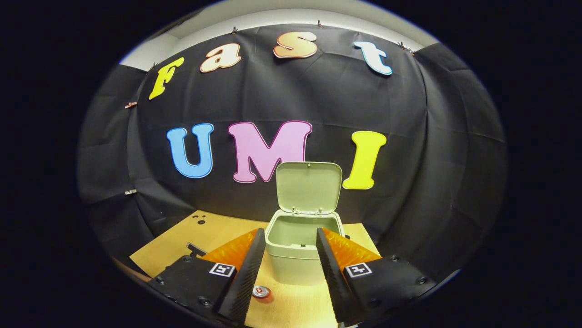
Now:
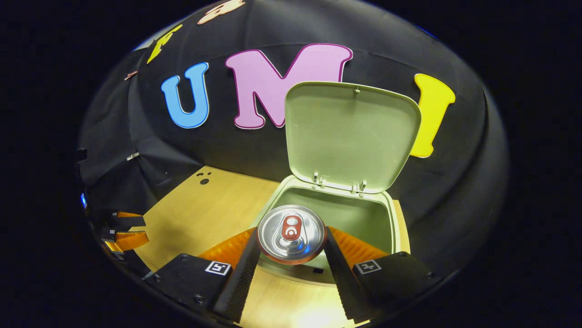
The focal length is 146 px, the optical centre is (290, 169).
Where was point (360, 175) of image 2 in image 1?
[317, 205]
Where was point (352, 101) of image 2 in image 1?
[307, 169]
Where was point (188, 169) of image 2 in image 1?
[183, 212]
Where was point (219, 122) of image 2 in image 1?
[218, 175]
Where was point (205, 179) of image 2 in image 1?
[201, 220]
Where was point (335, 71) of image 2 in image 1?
[301, 142]
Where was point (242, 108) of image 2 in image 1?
[239, 167]
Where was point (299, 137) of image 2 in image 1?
[283, 188]
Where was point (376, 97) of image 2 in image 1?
[319, 166]
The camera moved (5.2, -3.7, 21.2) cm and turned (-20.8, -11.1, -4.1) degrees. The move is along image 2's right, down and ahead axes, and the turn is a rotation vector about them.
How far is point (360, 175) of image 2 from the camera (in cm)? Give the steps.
Match in image 1: (317, 205)
Lens distortion: too large to triangulate
Depth by eye: about 22.8 cm
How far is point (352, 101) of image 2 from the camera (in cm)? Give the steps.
Match in image 1: (307, 169)
Lens distortion: too large to triangulate
Depth by eye: about 15.4 cm
